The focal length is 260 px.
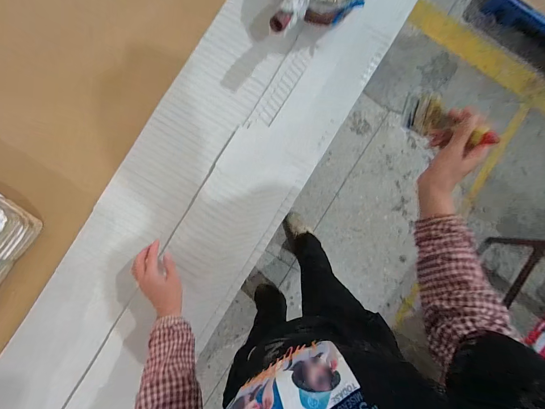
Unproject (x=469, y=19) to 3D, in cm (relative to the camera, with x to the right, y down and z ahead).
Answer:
(109.1, -102.7, 144.4)

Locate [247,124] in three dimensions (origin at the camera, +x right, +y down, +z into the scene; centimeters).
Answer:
(-5.6, -18.0, 58.6)

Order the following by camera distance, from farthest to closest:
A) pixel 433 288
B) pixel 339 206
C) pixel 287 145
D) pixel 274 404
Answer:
pixel 339 206 > pixel 287 145 > pixel 433 288 > pixel 274 404

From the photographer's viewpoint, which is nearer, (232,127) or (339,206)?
(232,127)

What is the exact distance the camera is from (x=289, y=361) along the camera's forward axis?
284 millimetres

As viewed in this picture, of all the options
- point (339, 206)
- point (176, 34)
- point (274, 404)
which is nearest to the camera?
point (274, 404)

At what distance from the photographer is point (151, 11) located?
63.7 cm

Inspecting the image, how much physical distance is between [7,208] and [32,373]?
36.0 cm

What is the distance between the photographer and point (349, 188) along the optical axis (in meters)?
1.351

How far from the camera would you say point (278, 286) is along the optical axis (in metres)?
1.325

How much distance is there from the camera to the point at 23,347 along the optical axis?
1.859ft

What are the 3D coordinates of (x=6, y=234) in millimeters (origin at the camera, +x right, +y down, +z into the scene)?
(-522, 58, 510)

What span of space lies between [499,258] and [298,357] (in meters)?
1.618

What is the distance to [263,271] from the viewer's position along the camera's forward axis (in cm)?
131.7

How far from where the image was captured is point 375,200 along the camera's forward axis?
4.422ft

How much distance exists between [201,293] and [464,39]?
1930 millimetres

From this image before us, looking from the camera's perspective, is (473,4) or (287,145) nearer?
(287,145)

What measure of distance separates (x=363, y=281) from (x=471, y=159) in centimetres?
106.6

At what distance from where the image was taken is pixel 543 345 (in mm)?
1353

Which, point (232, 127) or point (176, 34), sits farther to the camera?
point (176, 34)

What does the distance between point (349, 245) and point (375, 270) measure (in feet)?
0.586

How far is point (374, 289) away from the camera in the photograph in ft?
4.370

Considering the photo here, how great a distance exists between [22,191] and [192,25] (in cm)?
57.7
